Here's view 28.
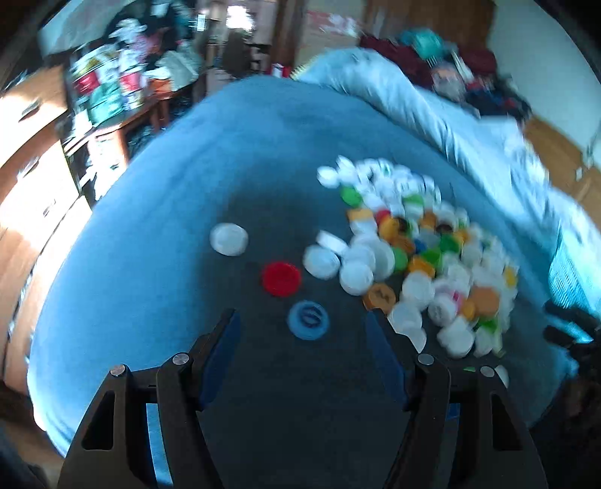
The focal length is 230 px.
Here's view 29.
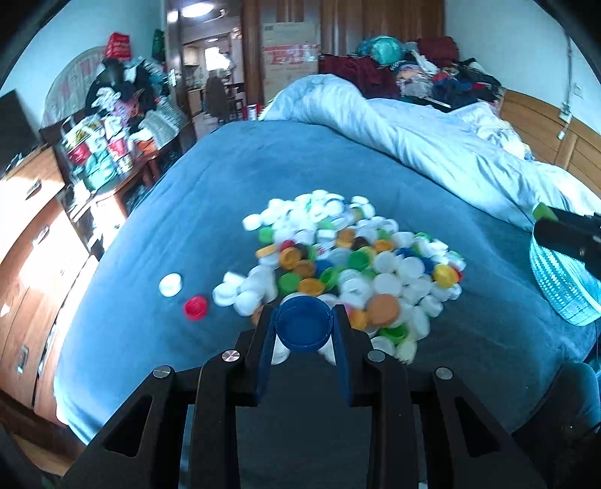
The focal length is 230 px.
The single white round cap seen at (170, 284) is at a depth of 0.289 metres.
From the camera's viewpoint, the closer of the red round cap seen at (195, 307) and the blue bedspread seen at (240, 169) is the red round cap.
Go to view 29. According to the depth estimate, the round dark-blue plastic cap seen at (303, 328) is 0.108 metres from the camera.
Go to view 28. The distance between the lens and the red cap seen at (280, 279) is 0.194 metres.
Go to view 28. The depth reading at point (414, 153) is 0.516 metres.
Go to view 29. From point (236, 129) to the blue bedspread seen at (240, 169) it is 0.525 metres.
